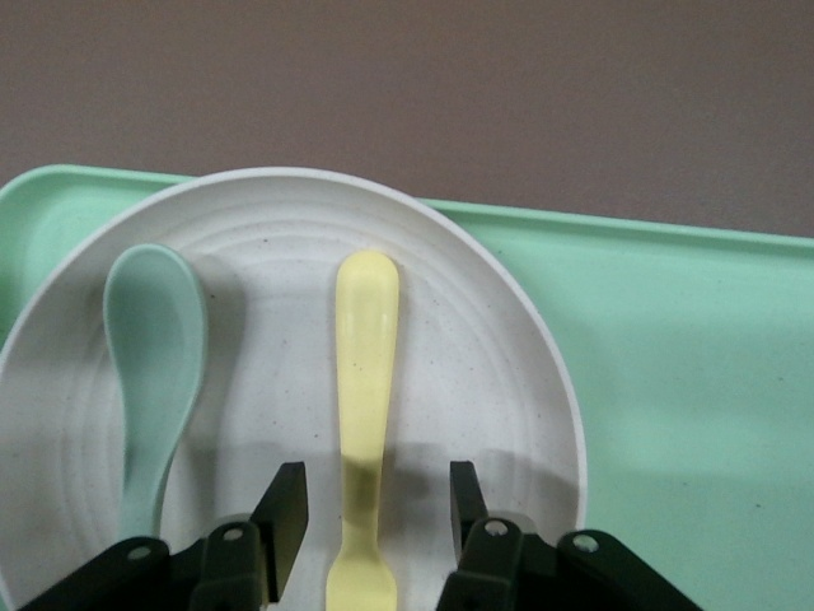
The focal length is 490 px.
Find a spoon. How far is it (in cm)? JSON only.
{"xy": [154, 298], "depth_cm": 16.6}
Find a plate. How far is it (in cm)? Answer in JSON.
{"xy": [267, 234], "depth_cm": 17.6}
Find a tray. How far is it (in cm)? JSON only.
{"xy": [682, 327], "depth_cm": 17.8}
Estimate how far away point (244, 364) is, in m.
0.180
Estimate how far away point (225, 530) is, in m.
0.115
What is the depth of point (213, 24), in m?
0.191
